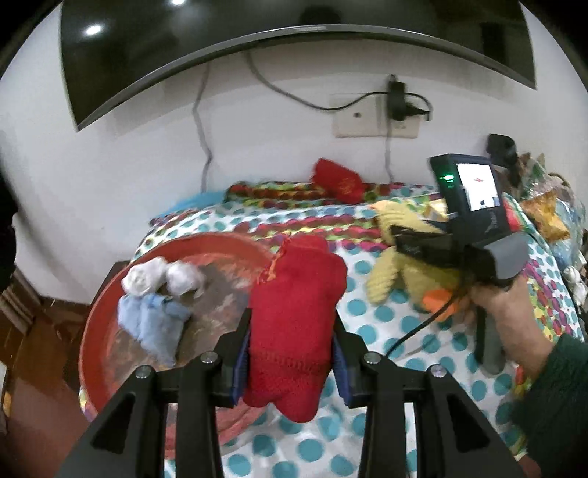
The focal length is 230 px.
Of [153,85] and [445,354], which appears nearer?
[445,354]

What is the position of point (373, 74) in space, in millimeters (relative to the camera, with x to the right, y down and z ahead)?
(148, -315, 290)

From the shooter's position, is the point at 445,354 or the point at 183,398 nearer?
the point at 183,398

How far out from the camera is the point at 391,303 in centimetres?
24.8

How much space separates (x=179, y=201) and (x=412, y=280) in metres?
0.51

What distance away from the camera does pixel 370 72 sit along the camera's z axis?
0.29 m

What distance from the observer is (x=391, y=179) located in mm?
433

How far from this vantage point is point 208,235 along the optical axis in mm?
343

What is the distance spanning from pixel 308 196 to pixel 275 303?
1.237 feet

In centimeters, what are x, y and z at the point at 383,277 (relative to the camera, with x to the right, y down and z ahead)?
(11.0, 3.0, 24.7)

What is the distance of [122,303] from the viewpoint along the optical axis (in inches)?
9.80

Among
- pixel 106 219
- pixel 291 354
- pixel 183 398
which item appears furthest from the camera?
pixel 106 219

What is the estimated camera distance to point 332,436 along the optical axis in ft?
0.49

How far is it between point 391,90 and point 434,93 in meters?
0.12

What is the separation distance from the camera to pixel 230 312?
274 millimetres

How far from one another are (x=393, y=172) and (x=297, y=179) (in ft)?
0.68

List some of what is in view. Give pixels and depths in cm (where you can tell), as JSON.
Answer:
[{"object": "red knitted sock", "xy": [294, 313], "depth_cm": 9.5}, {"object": "toy", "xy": [384, 275], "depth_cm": 24.7}, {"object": "pale blue cloth", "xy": [154, 324], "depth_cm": 21.2}, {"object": "monitor", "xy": [294, 15]}, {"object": "red basin", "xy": [110, 294], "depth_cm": 28.8}]

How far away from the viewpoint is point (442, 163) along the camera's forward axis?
0.499 ft
